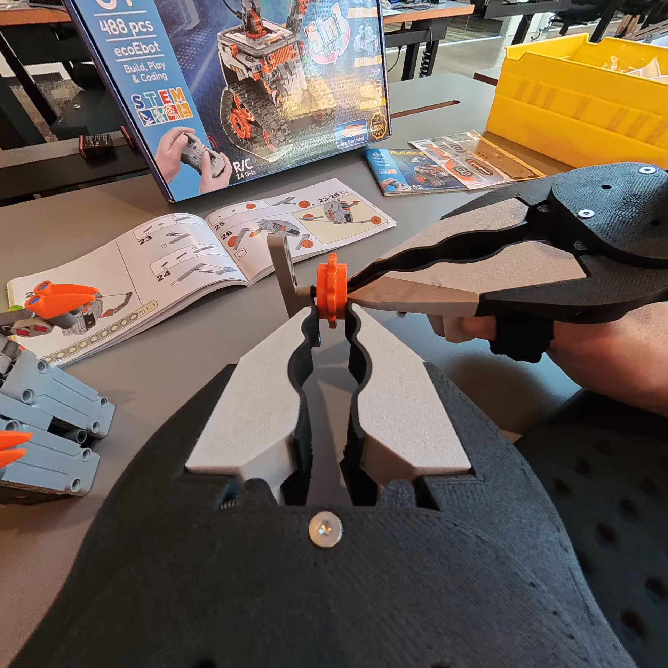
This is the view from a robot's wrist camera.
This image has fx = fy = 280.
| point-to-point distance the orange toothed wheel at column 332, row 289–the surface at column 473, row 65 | 5086 mm. |
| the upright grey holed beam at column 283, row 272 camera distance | 140 mm. |
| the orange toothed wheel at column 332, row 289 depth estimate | 139 mm. |
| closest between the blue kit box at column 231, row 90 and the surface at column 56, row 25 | The blue kit box at column 231, row 90. |
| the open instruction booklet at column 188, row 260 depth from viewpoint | 253 mm. |
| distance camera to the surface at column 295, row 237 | 294 mm. |
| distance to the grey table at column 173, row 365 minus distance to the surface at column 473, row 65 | -3316 mm. |
